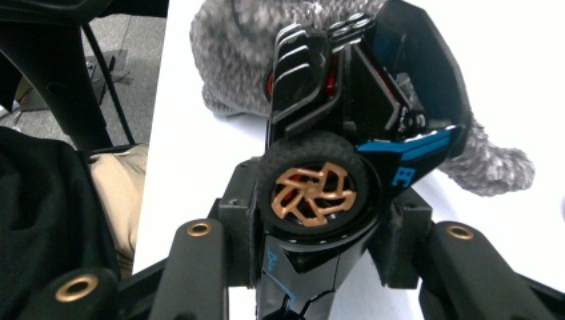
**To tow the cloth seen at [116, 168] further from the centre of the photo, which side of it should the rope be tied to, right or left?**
Left

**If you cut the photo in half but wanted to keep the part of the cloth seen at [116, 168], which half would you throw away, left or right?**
Right

